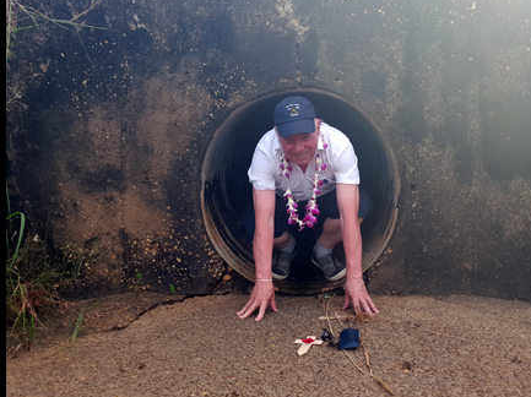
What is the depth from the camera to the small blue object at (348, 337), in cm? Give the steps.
Edges: (337, 341), (360, 341)
Physical size parallel to the image plane ~ 12.6 cm
Size in pixels = 360 - 337 = 23 px
Focal length ~ 510 px
Depth = focal length * physical size / size in pixels = 510 * 12.6 / 23 = 279.4 cm
